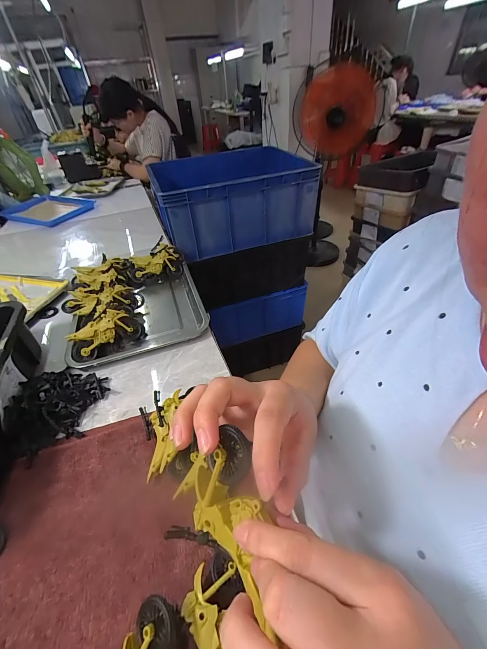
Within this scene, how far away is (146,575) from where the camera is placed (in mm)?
274

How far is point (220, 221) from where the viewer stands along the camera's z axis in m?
0.910

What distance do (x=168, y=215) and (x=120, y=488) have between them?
729 mm

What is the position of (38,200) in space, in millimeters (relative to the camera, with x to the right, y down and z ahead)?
(-956, -578, 1299)

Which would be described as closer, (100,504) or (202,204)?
(100,504)

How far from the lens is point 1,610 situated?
0.262 meters

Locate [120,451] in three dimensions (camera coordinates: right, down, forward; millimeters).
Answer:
(-163, 168, 368)

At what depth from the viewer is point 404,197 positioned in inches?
54.38

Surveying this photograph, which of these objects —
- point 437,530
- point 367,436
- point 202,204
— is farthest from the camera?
point 202,204

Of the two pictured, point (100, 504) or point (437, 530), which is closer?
point (437, 530)

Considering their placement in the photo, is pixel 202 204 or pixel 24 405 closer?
pixel 24 405

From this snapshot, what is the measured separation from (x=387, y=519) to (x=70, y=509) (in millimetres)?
337

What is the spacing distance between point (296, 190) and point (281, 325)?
0.609 metres

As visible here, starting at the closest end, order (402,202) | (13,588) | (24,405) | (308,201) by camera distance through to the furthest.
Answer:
(13,588)
(24,405)
(308,201)
(402,202)

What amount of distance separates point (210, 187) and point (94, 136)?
1.317m

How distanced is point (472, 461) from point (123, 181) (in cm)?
177.6

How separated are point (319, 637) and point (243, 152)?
1.308 meters

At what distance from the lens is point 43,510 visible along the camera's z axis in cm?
32.4

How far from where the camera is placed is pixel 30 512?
323 mm

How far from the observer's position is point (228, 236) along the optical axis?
951 mm

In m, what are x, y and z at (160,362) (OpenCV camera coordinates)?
(-0.149, 0.068, 0.498)

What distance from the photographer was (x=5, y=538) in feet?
0.999

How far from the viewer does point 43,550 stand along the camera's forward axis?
295mm
